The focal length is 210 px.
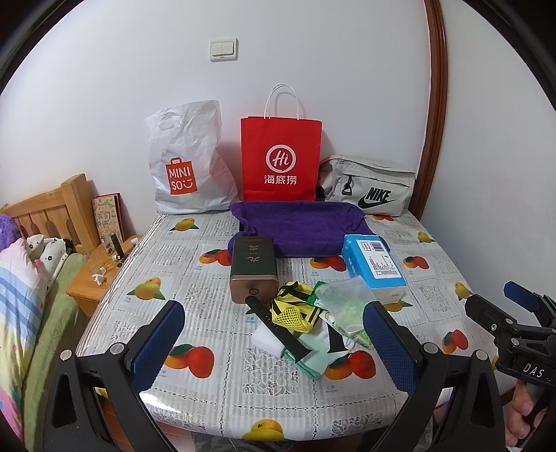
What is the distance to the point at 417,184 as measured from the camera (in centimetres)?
75.5

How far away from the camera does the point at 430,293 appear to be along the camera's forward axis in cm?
38.4

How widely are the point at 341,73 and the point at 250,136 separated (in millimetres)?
395

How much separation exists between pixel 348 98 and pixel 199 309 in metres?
0.756

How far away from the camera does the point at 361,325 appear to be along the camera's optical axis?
0.897 feet

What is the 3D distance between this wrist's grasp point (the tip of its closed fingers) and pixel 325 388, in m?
0.220

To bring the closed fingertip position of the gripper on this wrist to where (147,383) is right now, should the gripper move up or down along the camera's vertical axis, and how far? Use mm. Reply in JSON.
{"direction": "down", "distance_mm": 23}

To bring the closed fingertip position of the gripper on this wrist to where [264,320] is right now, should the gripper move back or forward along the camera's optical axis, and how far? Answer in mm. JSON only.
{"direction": "forward", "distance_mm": 177}

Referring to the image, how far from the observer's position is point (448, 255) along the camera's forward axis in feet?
2.047

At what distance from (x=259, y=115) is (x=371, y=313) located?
69.0 centimetres

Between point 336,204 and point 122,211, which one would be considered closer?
point 336,204

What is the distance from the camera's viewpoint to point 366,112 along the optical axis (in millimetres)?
604

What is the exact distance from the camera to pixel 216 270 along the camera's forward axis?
17.07 inches

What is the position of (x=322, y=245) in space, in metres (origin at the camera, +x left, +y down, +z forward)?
(-0.106, 0.008, 0.464)

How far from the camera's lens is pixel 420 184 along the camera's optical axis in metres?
0.734

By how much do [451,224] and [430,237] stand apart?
15.8 centimetres

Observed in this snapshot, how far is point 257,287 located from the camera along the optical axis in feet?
1.138

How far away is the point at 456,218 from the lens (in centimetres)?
57.5

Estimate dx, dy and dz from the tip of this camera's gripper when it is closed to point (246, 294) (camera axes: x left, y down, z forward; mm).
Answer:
(47, 55, 225)

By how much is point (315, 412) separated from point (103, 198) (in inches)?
39.63

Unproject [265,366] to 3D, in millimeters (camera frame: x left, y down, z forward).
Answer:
(13, 183, 274)

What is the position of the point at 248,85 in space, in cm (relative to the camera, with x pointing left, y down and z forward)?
(8.1, -50.2, 54.8)

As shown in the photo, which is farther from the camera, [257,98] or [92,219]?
[92,219]

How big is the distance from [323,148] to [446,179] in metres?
0.513

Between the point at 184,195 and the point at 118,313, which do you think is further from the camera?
the point at 184,195

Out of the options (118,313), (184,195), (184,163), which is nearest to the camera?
(118,313)

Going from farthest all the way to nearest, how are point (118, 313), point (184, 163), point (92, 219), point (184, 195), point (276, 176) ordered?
point (92, 219), point (276, 176), point (184, 195), point (184, 163), point (118, 313)
